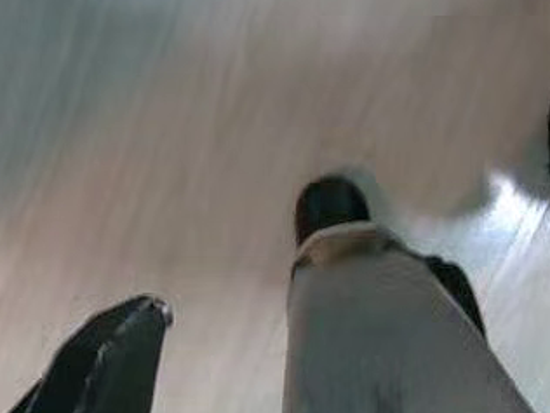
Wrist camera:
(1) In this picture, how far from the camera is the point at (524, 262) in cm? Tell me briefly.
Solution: Around 62.1 cm.
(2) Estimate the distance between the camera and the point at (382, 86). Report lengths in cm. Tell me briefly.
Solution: The point at (382, 86) sits about 60.2 cm away.
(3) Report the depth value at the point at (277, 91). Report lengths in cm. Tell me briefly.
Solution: Around 60.7 cm.
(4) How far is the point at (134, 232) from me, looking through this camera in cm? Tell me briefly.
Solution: Roughly 62.8 cm.
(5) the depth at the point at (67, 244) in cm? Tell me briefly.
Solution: It's about 63.3 cm away.
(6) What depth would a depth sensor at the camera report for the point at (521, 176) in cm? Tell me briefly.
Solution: Close to 60.9 cm.
